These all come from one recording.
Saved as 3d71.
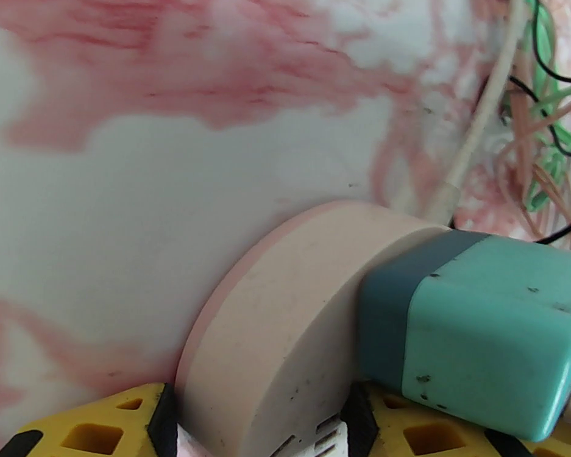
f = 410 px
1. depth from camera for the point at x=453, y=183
~159 millimeters
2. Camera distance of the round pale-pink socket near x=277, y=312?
~82 millimeters
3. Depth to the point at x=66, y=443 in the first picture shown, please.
~64 millimeters
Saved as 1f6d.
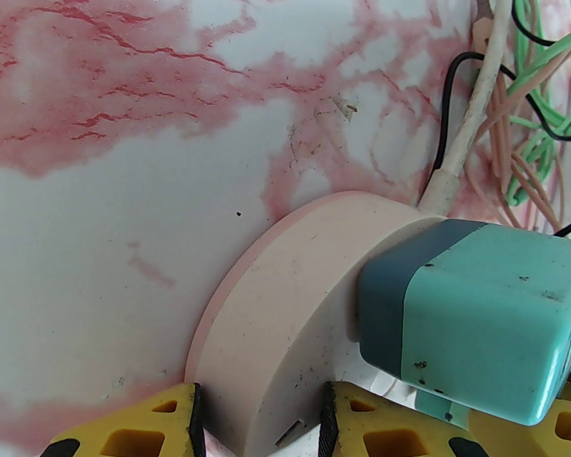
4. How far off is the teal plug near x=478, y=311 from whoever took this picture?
~65 millimeters
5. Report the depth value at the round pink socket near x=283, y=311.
~83 millimeters
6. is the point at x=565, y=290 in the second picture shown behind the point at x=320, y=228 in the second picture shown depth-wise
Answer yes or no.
no
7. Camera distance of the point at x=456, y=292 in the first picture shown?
~68 millimeters
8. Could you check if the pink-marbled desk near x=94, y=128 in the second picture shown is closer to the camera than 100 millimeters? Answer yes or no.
yes
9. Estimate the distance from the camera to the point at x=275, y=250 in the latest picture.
~95 millimeters
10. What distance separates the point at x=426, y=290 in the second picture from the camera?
~73 millimeters
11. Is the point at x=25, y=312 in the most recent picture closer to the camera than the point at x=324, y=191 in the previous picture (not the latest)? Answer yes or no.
yes
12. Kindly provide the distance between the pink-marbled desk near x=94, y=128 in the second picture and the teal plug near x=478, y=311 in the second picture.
~77 millimeters
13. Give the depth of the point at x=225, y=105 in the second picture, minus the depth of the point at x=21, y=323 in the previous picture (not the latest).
21 millimeters
